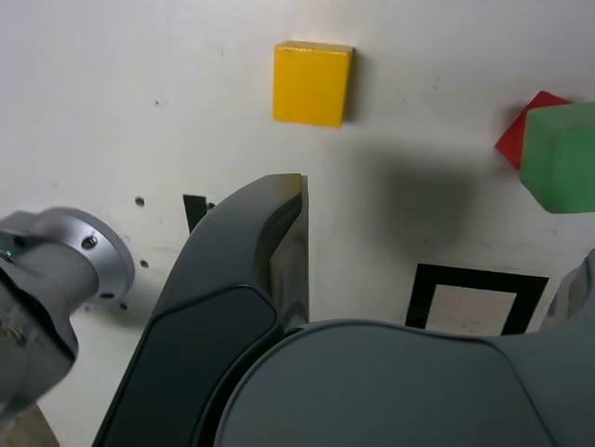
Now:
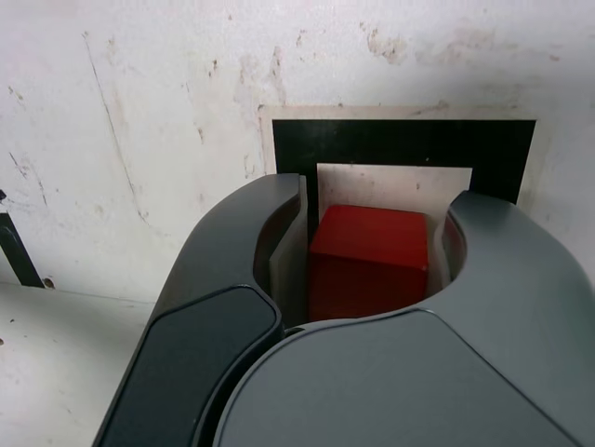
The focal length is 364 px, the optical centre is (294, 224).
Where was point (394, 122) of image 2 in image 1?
[489, 270]
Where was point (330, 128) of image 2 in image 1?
[455, 269]
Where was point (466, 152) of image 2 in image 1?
[522, 285]
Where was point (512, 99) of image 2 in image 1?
[547, 267]
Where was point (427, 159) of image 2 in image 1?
[502, 287]
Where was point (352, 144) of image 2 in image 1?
[465, 277]
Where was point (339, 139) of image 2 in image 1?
[459, 274]
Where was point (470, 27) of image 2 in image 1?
[534, 239]
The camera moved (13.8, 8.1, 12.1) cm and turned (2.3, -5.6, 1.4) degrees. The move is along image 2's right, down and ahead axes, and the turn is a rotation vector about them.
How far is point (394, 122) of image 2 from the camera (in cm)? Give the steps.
Match in image 1: (489, 270)
Lens distortion: small
With the camera's turn undone = (489, 270) rotated by (-2.3, 5.6, -1.4) degrees = (540, 283)
Parallax in y = 283 − 122 = 161 px
Pixels from centre = 283 − 224 = 59 px
Depth = (focal length × move down − pixels from centre × move ahead) ÷ parallax = (364 × 8.1 − 59 × 12.1) ÷ 161 = (2948.4 − 713.9) ÷ 161 = 2234.5 ÷ 161 = 13.9 cm
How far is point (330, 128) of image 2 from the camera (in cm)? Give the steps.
Match in image 1: (455, 269)
Lens distortion: small
With the camera's turn undone = (455, 269) rotated by (-2.3, 5.6, -1.4) degrees = (502, 282)
Parallax in x = 502 − 330 = 172 px
Pixels from centre = 502 − 294 = 208 px
Depth = (focal length × move right − pixels from centre × move ahead) ÷ parallax = (364 × 13.8 − 208 × 12.1) ÷ 172 = (5023.2 − 2516.8) ÷ 172 = 2506.4 ÷ 172 = 14.6 cm
